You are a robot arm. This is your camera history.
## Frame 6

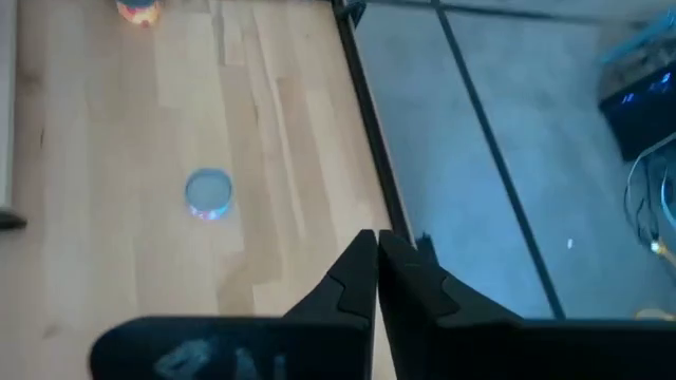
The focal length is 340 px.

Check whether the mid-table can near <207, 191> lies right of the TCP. No
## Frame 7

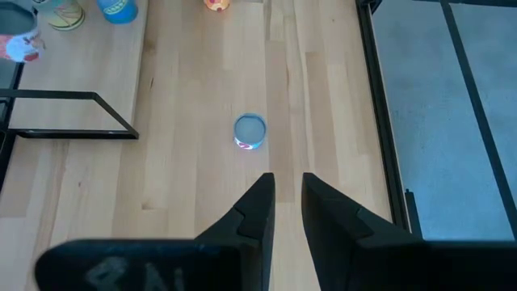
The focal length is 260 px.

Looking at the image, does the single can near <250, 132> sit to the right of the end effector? No
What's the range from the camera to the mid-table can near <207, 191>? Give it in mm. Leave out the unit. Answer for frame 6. 479
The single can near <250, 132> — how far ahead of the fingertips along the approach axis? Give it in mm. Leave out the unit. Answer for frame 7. 391
